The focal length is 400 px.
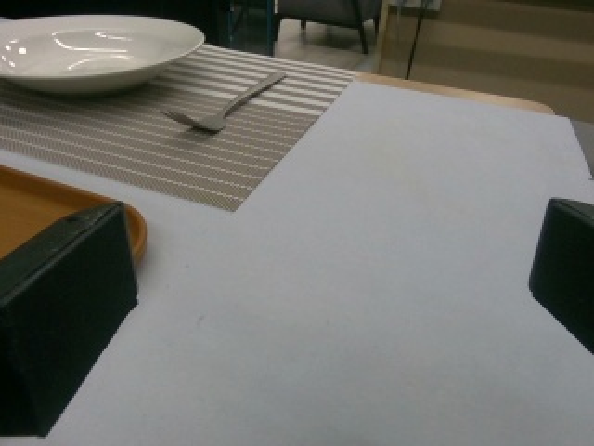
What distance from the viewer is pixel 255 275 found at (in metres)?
0.19

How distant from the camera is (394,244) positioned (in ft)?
0.69

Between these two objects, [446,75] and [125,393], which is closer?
[125,393]

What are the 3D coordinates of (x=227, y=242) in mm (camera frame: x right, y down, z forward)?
(-35, 10, 207)

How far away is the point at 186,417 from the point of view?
13.5cm

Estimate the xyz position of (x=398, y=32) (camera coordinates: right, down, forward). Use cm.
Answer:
(35.1, -66.0, 138.7)

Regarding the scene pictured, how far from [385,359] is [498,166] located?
0.19 m

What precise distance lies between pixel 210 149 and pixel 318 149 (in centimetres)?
7.7

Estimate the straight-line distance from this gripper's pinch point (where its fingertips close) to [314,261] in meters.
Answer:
0.09

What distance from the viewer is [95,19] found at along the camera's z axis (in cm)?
44.2

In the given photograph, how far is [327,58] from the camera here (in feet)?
10.11

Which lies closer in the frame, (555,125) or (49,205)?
(49,205)

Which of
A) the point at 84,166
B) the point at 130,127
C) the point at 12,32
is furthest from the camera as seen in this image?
the point at 12,32

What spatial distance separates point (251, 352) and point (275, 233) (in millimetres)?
74

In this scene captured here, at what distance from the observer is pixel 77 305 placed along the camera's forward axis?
6.8cm

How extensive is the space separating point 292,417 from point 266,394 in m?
0.01

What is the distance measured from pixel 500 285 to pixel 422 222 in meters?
0.06

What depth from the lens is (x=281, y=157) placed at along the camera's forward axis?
0.28m

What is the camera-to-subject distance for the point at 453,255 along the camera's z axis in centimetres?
20.5

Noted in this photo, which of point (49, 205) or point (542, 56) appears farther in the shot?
point (542, 56)

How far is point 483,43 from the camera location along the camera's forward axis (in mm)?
1326

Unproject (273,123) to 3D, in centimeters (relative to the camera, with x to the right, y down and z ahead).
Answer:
(-1.9, -8.0, 32.7)

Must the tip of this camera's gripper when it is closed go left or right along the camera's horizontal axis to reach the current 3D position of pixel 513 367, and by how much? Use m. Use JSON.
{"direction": "right", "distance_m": 0.073}

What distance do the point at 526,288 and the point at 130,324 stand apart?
0.580 ft

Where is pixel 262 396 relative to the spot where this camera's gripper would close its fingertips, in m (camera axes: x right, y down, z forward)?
(-0.023, 0.054, 0.029)

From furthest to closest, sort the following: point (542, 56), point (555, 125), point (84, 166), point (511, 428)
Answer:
1. point (542, 56)
2. point (555, 125)
3. point (84, 166)
4. point (511, 428)

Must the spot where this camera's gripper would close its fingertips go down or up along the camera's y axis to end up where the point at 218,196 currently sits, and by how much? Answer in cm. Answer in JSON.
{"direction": "up", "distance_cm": 2.2}
